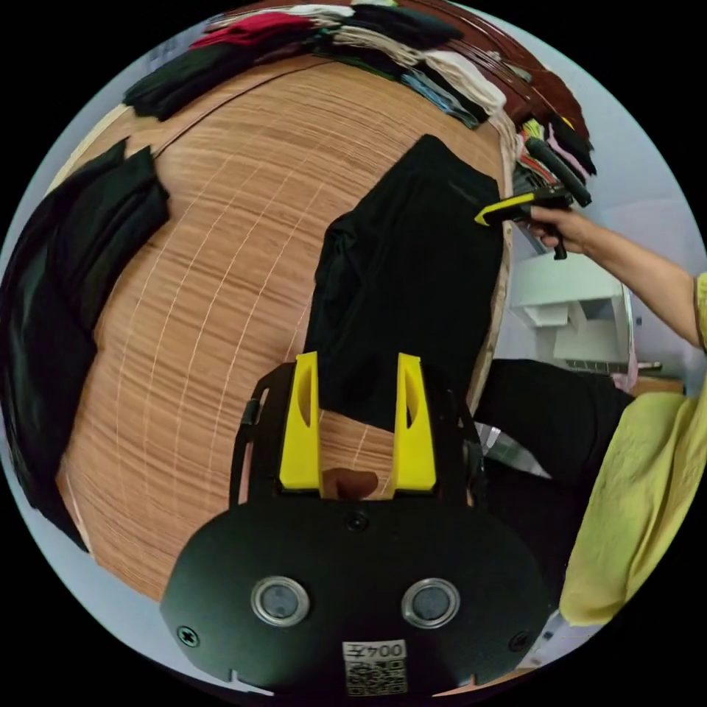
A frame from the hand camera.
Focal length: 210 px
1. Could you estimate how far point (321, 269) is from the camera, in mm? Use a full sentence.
From the lens, point (321, 269) is about 257 mm away.
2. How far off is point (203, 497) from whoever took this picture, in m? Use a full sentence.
Point (203, 497) is at a depth of 0.221 m.
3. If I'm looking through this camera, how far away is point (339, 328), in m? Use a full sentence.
The estimated depth of point (339, 328) from the camera is 0.251 m.
